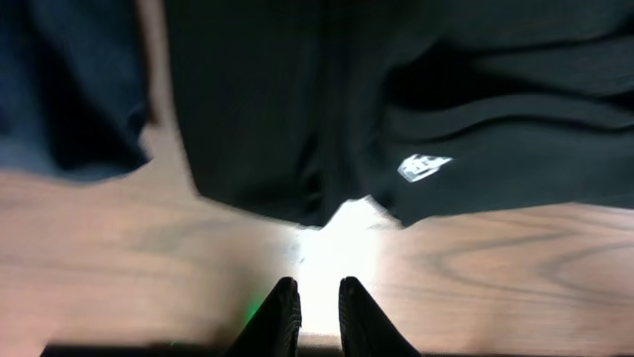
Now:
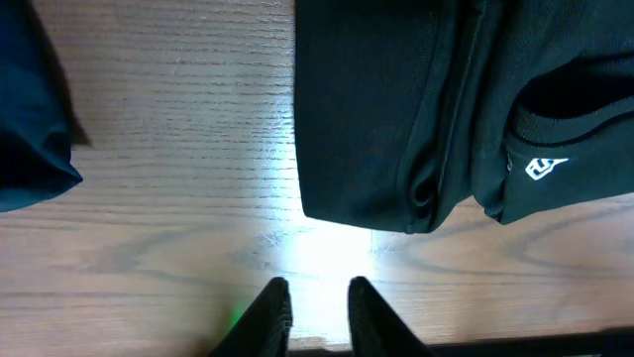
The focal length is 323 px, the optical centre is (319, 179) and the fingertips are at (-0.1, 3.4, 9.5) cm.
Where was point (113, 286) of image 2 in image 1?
[147, 266]
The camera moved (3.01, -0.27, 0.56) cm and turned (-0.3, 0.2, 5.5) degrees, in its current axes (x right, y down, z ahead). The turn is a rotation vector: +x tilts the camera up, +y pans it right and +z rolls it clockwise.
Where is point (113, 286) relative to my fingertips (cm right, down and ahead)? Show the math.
Same point in image 1: (147, 266)
Lens distortion: small
Corrected for the turn = (147, 266) rotated by (0.3, -0.2, -5.5) degrees = (155, 280)
Shift in x = 155 - 113 = 42 px
Pixels from centre = 155 - 319 = -164 px
Depth = (focal length * move right - pixels from centre * move ahead) / shift = (323 * 3.01 - (-164) * 0.56) / 42 = (972.23 - (-91.84)) / 42 = 1064.07 / 42 = 25.3 cm
Right of the camera ≈ -16.4 cm
Down from the camera ≈ 8.4 cm
Offset = (right, down, depth) - fingertips = (-16.4, 8.4, 25.3) - (-0.1, 3.4, 9.5) = (-16.3, 5.0, 15.8) cm
Between the fingers? no
